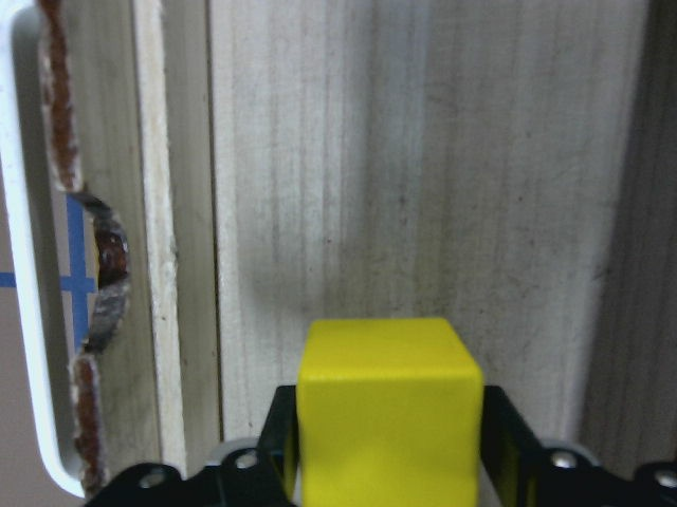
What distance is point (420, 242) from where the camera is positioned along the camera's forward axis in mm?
184

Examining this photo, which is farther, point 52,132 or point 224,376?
point 224,376

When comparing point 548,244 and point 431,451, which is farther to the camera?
point 548,244

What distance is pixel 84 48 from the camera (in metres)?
0.116

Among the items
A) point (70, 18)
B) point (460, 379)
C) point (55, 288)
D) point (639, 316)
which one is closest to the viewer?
point (70, 18)

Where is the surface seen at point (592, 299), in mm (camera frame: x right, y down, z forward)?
(96, 17, 187)

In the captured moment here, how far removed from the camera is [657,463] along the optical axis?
10.7cm

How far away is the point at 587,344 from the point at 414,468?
0.097 metres

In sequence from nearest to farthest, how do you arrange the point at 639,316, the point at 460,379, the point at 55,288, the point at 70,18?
the point at 70,18 < the point at 460,379 < the point at 55,288 < the point at 639,316

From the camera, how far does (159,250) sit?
15.0cm

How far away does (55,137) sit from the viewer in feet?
0.376

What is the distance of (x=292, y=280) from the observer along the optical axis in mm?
188

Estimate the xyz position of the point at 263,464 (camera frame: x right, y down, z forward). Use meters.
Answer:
(-0.017, 0.047, 0.111)

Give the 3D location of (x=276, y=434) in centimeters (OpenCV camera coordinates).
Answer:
(-1.7, 4.6, 12.5)

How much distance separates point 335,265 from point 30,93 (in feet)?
0.370

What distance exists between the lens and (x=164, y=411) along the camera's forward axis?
0.160 m

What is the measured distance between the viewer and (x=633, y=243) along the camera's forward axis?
7.19 inches

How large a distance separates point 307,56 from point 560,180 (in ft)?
0.331

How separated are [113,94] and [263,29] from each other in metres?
0.064

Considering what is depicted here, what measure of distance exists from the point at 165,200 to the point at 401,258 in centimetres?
8.6

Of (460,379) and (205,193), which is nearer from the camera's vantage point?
(460,379)

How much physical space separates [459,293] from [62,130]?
0.139 m

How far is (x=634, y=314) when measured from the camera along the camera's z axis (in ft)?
0.617
